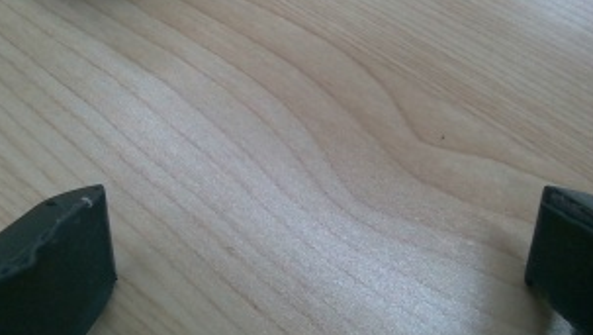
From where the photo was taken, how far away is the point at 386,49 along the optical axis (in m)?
0.130

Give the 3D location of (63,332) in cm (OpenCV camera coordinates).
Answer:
(-3.8, 2.7, 6.7)

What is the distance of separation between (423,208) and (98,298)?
0.076 meters

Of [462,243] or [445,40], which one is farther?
[445,40]

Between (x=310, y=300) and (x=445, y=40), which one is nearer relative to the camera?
(x=310, y=300)

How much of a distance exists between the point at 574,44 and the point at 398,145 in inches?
2.69

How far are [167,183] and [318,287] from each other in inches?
1.81

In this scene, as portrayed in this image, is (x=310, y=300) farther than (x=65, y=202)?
Yes

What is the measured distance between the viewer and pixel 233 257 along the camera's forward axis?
0.100 meters

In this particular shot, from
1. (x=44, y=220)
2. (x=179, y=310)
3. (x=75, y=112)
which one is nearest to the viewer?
(x=44, y=220)

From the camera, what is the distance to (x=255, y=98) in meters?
0.120

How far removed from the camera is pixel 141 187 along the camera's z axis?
10.7cm

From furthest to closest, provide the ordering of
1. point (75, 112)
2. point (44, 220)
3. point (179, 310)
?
point (75, 112), point (179, 310), point (44, 220)

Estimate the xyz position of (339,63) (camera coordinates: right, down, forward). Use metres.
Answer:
(0.013, -0.031, 0.127)

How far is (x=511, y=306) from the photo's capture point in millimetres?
96

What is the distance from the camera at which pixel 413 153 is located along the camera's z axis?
11.3 cm

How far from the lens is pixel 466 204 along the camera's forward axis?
0.107 meters

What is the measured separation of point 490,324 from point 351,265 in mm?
33

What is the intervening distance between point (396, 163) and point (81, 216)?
0.248 ft

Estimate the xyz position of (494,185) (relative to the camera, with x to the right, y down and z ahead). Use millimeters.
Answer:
(50, 5, 110)

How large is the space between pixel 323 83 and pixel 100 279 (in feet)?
0.256

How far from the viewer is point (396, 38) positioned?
0.132 m

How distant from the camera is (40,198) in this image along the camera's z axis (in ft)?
0.345
